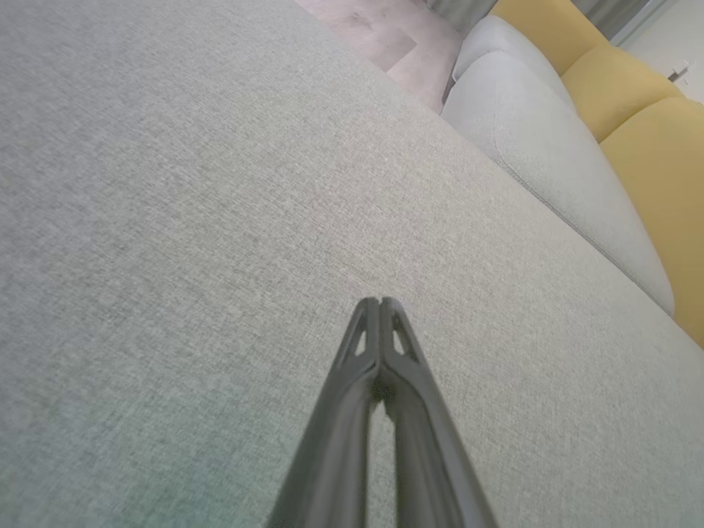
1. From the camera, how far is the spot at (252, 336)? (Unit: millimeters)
145 mm
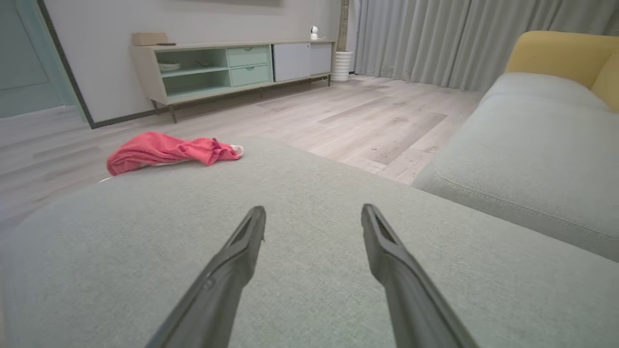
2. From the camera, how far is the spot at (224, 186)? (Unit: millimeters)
372 mm
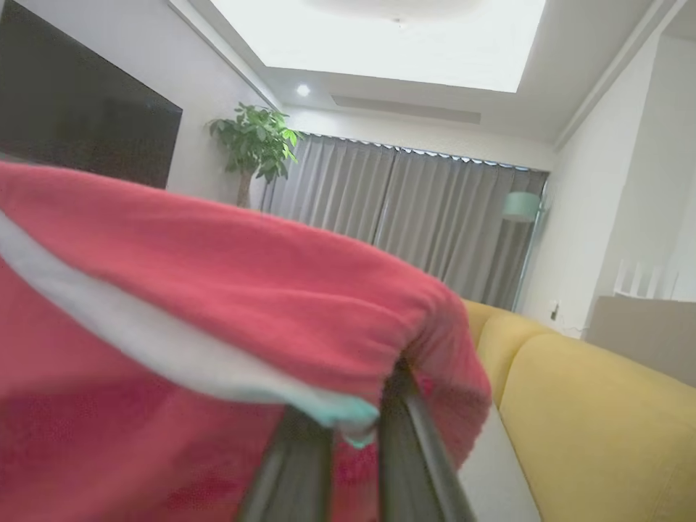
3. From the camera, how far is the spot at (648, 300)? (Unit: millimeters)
1178 mm
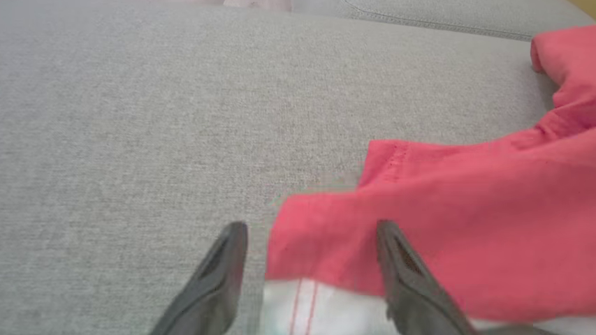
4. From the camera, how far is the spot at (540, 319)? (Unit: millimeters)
118 mm
